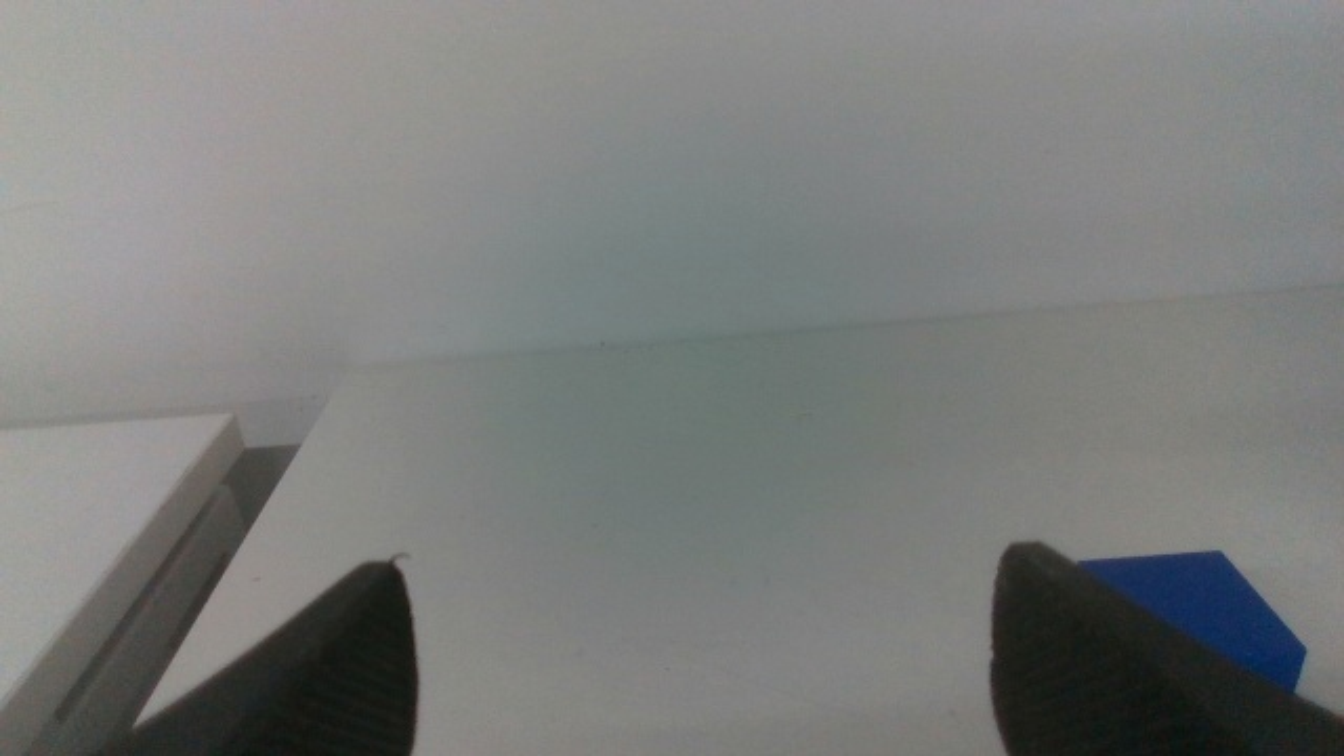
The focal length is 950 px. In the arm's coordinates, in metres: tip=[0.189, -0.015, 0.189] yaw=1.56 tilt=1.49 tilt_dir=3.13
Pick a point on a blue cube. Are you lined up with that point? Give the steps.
Blue cube: pixel (1187, 586)
Where the gripper would land, going straight down: below the image
Error right in the image ≈ 0.158 m
Error up in the image ≈ 0.153 m
Image right, in the arm's axes = (cos(yaw), sin(yaw)) = (cos(1.56), sin(1.56)) = (0.011, 1.000)
Image up, in the arm's axes = (-sin(yaw), cos(yaw)) = (-1.000, 0.011)
Move = error right × image right + error up × image up = 0.158 × (0.011, 1.000) + 0.153 × (-1.000, 0.011) = (-0.151, 0.160) m
New position = tip + move = (0.189, -0.015) + (-0.151, 0.160) = (0.038, 0.145) m
Length of the move = √((-0.151)² + 0.160²) = 0.220 m
Lined up (within 0.02 m)? 0.220 ≥ 0.02, so no
